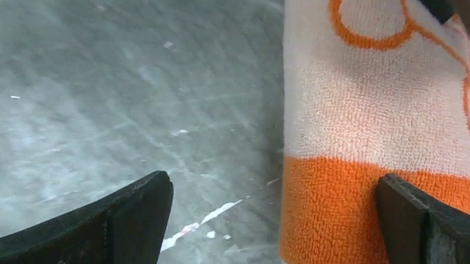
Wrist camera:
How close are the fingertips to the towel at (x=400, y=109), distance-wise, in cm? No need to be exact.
6
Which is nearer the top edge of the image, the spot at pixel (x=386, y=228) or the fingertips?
the fingertips
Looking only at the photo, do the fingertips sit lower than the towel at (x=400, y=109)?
yes
